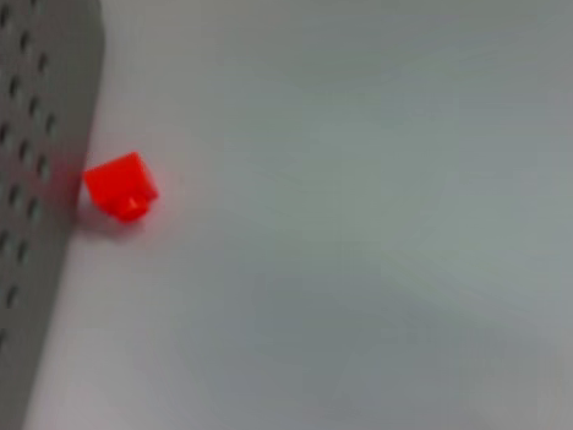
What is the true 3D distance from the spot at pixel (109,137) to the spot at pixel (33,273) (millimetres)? Around 53 millimetres.
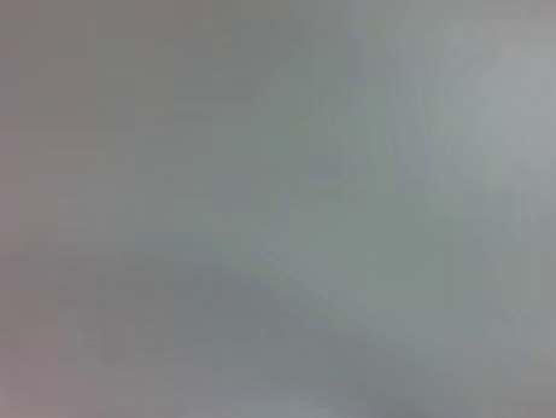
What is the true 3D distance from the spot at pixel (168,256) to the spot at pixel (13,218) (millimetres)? Around 41 millimetres.
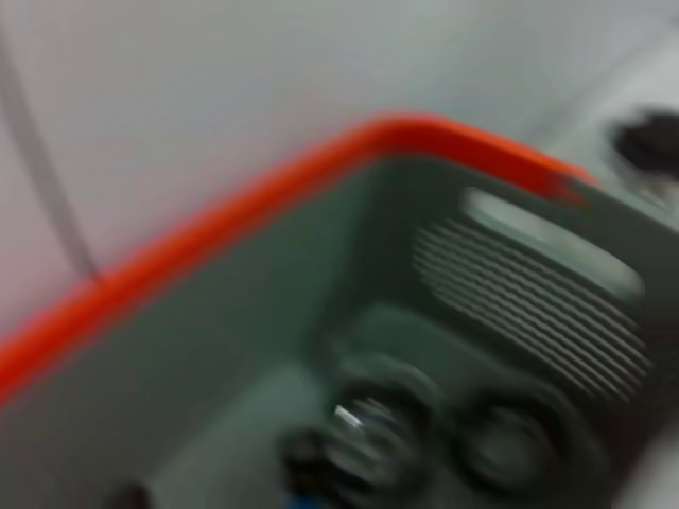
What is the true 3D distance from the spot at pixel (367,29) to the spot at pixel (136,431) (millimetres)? Around 285 millimetres.
